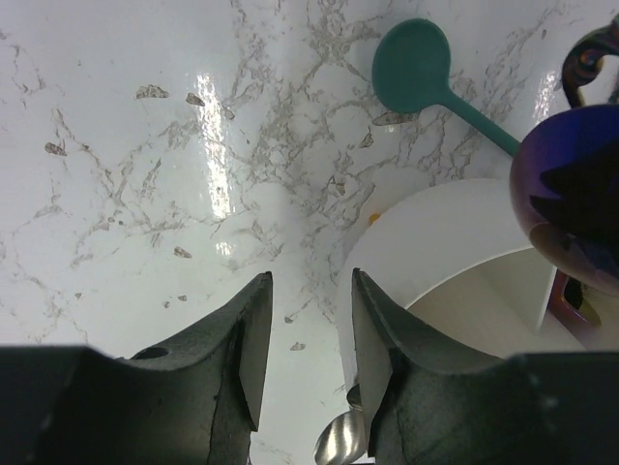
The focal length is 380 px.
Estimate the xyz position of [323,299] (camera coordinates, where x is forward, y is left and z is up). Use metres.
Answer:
(0.252, -0.006, -0.044)

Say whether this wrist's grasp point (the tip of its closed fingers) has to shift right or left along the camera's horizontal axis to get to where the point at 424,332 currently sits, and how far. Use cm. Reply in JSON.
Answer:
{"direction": "right", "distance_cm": 2.7}

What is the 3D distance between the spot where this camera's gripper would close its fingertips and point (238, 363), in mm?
70

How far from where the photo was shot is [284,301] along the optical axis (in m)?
0.25

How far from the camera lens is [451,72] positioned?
193 millimetres

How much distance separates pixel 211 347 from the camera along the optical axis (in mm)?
77

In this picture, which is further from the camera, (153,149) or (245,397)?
(153,149)

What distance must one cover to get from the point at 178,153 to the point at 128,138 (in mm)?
26

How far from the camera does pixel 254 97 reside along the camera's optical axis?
0.19 meters

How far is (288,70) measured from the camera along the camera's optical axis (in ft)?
0.62

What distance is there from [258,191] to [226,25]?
8.4 cm

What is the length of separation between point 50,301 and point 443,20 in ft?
0.92

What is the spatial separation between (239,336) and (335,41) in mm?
155

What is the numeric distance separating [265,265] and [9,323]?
174 mm

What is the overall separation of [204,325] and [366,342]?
0.05 m

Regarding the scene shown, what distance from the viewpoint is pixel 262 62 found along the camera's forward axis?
0.19 metres

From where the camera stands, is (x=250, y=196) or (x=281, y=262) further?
(x=281, y=262)

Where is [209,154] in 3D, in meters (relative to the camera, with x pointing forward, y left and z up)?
(0.205, 0.057, 0.043)

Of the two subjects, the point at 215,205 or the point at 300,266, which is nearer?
the point at 215,205

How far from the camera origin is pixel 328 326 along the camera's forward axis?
0.26 metres

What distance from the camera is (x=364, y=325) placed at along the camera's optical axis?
0.374ft

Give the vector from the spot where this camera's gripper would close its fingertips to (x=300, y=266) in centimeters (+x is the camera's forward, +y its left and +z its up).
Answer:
(9.0, 0.8, -0.2)

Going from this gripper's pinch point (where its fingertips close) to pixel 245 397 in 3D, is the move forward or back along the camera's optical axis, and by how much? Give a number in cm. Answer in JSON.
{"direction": "back", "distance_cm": 5.9}

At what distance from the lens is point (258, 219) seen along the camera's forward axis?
8.79 inches

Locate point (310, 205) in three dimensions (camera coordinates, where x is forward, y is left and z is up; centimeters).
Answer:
(22.1, 0.2, 1.6)
